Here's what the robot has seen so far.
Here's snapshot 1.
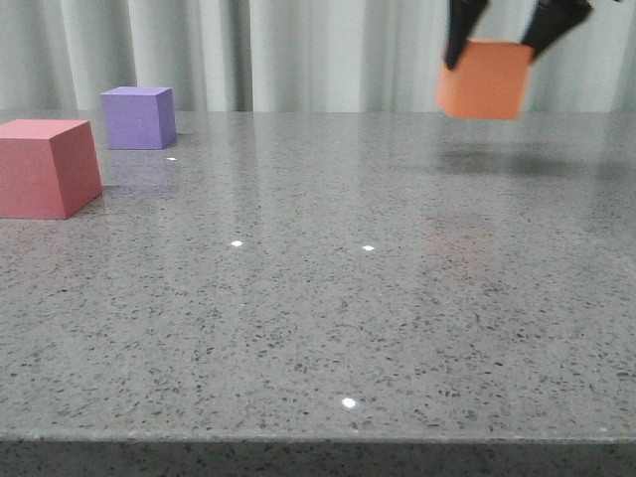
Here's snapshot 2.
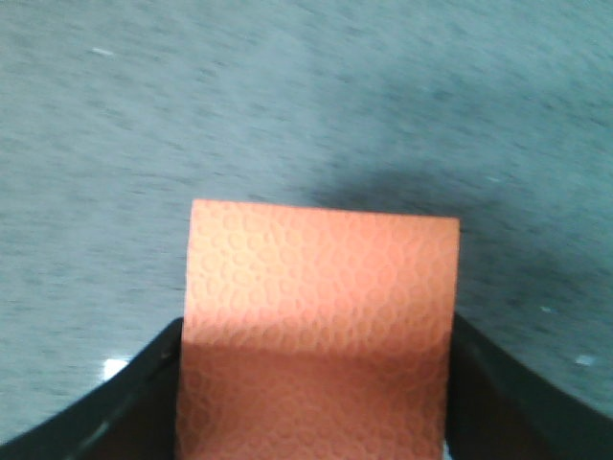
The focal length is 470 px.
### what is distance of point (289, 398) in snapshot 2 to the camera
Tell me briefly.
Around 8.9 cm.

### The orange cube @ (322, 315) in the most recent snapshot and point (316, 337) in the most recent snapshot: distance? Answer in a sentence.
I get 0.4 cm.

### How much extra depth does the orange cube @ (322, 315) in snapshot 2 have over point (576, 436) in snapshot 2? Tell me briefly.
Around 2.9 cm, I think.

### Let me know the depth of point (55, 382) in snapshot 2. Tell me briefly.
Around 21.3 cm.

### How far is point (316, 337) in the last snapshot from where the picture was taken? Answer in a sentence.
I'd say 9.2 cm.

